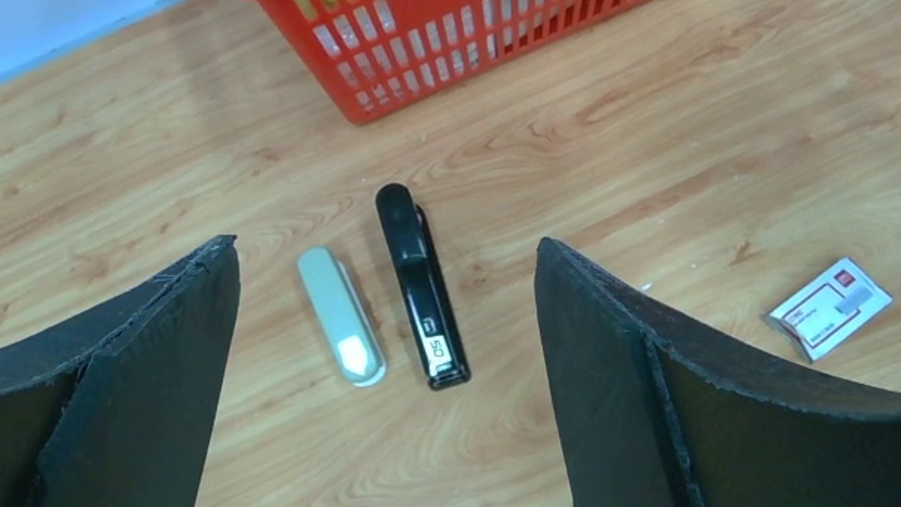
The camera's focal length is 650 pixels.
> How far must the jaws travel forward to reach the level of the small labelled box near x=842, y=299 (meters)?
0.125
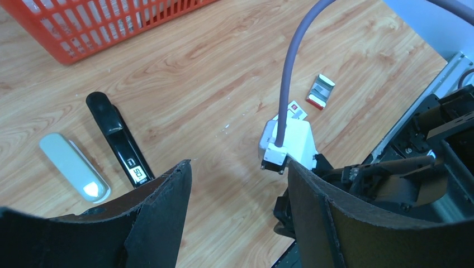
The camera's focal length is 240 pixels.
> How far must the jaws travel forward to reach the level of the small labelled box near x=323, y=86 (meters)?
0.307
